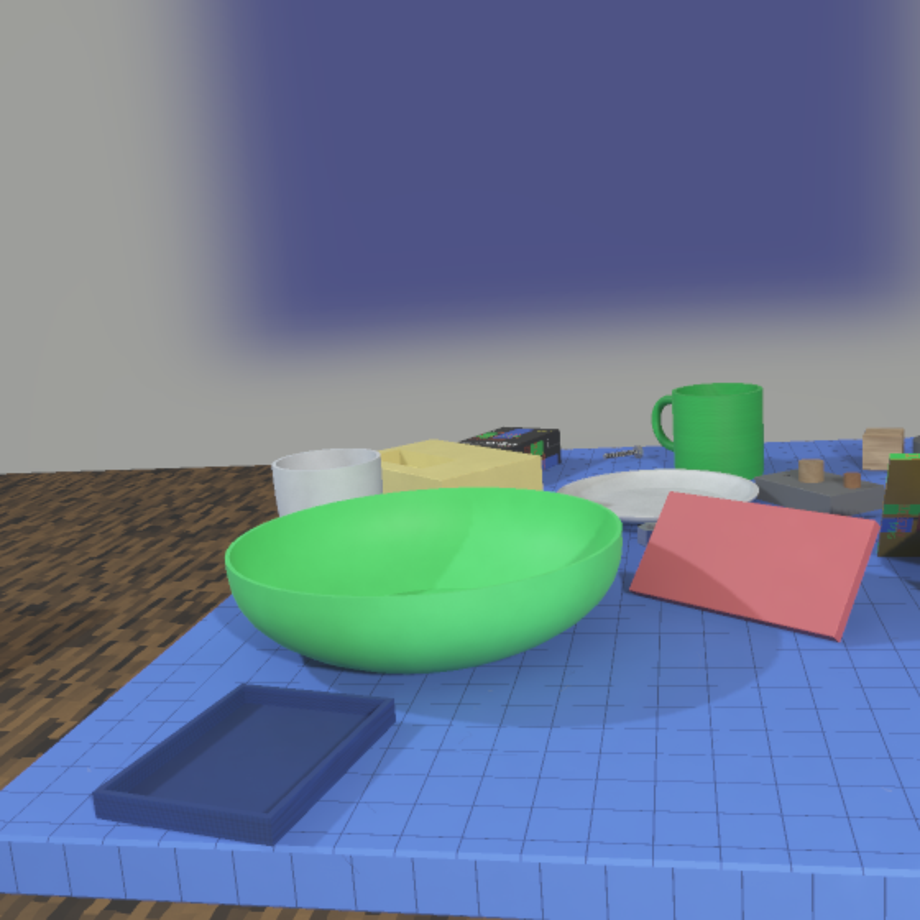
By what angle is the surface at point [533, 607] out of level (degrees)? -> 79 deg
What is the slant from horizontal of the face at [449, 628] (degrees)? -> 75 deg
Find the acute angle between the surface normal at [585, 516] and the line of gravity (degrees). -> 85 deg
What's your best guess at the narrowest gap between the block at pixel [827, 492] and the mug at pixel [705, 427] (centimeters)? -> 6 cm
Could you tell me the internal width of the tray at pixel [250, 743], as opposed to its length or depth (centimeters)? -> 9 cm
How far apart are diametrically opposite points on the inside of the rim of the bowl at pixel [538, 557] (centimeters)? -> 25 cm
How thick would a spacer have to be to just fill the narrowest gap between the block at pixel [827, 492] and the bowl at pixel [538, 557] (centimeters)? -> 25 cm
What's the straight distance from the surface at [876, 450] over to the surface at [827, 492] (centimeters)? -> 17 cm
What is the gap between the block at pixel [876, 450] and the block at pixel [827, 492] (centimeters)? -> 9 cm
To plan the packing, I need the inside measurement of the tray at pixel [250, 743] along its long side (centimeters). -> 12 cm
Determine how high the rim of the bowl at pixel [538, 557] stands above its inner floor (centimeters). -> 6 cm
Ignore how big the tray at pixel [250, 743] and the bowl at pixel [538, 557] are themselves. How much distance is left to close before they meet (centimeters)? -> 2 cm
